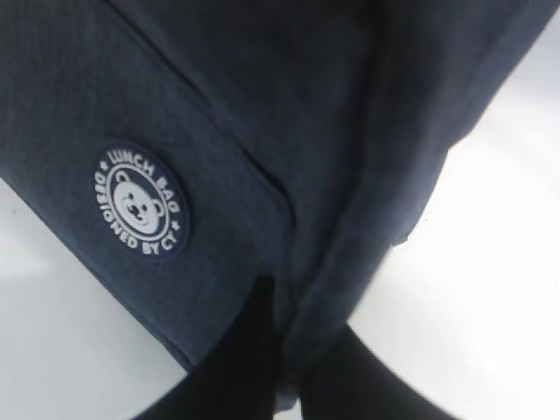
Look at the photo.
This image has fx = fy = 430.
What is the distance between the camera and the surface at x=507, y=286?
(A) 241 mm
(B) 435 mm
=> A
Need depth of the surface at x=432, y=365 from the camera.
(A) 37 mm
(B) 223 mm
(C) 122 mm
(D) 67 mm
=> B
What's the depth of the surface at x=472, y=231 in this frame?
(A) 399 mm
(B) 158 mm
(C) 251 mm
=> C
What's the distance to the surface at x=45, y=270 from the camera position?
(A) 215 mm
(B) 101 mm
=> A
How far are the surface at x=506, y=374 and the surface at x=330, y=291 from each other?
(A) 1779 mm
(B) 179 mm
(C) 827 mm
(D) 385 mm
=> B
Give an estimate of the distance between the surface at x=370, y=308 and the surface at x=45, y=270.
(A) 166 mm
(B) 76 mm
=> A
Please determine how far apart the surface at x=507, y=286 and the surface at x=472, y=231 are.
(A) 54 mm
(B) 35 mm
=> B
